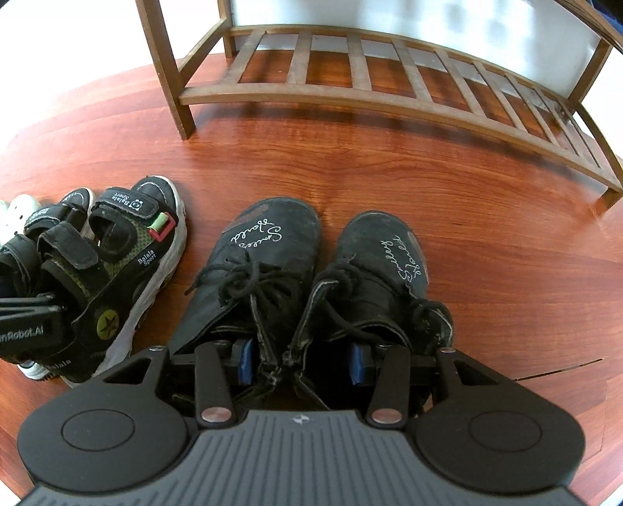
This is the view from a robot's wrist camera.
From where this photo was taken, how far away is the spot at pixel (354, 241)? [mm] Somewhere near 197 millimeters.
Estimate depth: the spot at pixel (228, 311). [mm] The spot at pixel (228, 311) sits about 117 millimeters away.
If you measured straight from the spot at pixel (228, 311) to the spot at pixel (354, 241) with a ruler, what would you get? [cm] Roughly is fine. It's about 11 centimeters.
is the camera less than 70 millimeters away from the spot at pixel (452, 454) Yes
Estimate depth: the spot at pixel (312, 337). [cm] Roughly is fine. The camera is 11 centimeters from the spot at pixel (312, 337).
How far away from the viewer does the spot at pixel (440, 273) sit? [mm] 225 millimeters.
